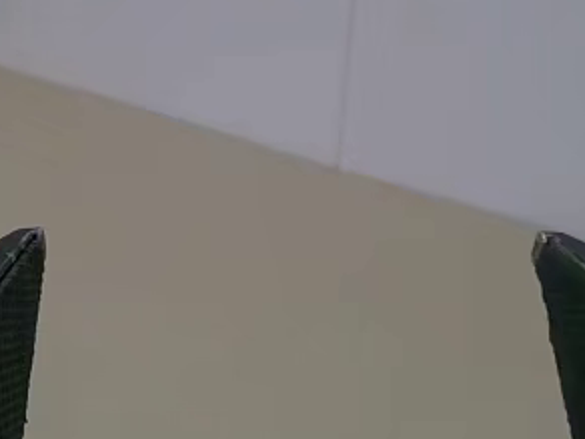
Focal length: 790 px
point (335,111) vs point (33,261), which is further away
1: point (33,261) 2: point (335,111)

2: point (335,111)

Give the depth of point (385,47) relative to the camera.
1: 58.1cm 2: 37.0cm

1: 58.1cm

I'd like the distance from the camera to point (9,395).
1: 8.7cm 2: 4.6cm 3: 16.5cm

1: 8.7cm

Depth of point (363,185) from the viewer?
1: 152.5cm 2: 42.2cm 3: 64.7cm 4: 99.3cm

3: 64.7cm

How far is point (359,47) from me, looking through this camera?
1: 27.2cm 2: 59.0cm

2: 59.0cm

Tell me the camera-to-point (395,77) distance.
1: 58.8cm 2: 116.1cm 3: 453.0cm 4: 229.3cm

1: 58.8cm

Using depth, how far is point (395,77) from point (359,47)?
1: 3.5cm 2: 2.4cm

1: 3.5cm

